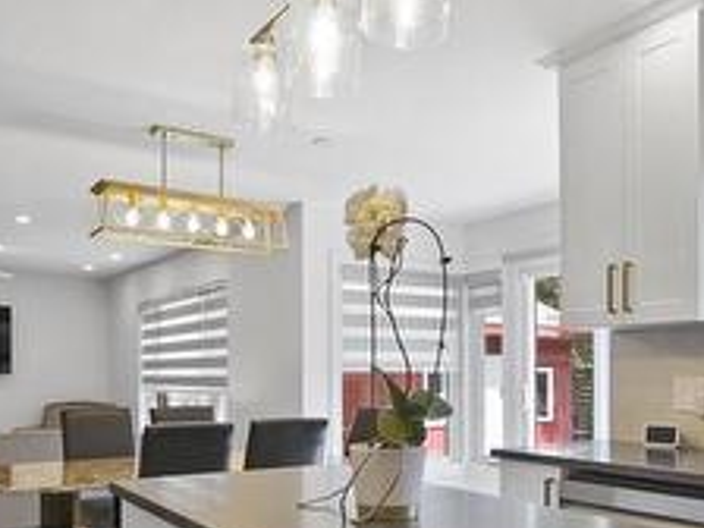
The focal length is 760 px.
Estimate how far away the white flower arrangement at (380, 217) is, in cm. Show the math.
Endpoints: (367, 185), (367, 258)
Real size ≈ 14.5 cm
Size in the image = 258 − 185 = 73 px
Depth = focal length × real size / size in the image = 760 × 14.5 / 73 = 151.0 cm
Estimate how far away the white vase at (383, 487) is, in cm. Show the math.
Endpoints: (382, 444), (382, 519)
Real size ≈ 13.8 cm
Size in the image = 519 − 444 = 75 px
Depth = focal length × real size / size in the image = 760 × 13.8 / 75 = 139.8 cm
